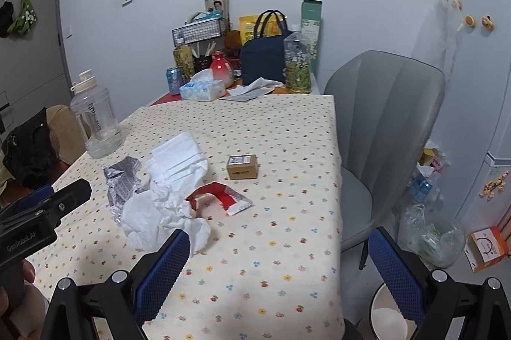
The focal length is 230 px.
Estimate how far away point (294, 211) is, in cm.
30.9
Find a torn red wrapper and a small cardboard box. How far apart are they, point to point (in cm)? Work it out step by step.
Torn red wrapper: at (234, 202), depth: about 32.0 cm
Small cardboard box: at (242, 167), depth: about 35.8 cm
Difference across the image: about 5.1 cm
Depth difference = 35.8 - 32.0 = 3.8 cm
Total distance = sqrt(difference across the image^2 + depth difference^2) = sqrt(5.1^2 + 3.8^2) = 6.4 cm
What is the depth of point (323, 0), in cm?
85.5
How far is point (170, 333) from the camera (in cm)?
16.6
